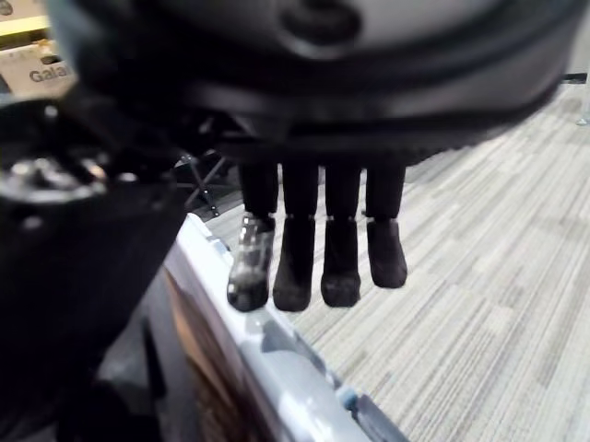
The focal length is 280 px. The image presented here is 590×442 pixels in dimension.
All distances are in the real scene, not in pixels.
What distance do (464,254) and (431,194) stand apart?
0.320 m

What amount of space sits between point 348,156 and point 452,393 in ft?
2.161

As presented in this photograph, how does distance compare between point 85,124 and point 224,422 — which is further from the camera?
point 224,422

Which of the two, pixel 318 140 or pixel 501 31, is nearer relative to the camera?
pixel 501 31

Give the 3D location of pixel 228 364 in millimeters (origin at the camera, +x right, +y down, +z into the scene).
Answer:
(-46, 88, 181)

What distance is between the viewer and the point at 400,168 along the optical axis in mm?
102

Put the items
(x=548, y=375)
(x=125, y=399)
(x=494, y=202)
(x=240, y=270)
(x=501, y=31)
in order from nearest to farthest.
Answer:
(x=501, y=31) < (x=240, y=270) < (x=125, y=399) < (x=548, y=375) < (x=494, y=202)

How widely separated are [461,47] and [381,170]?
5.3 cm

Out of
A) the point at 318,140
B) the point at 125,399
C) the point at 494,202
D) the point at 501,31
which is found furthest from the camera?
the point at 494,202

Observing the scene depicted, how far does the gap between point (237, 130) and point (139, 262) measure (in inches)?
1.52

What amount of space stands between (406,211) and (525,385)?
61.7 centimetres

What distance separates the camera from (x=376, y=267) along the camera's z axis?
110 millimetres

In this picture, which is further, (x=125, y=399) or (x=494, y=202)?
(x=494, y=202)

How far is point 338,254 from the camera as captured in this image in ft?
0.353

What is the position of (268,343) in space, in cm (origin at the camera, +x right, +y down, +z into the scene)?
(-1.7, 6.3, 15.3)

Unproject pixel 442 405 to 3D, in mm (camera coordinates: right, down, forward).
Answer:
(275, 344, 540)

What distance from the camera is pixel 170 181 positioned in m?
0.068

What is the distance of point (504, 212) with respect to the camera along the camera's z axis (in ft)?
3.007

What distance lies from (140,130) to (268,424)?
5.51 inches

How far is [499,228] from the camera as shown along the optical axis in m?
0.869

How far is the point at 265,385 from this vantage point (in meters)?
0.137

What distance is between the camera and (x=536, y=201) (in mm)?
920

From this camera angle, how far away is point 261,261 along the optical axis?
10.4 cm
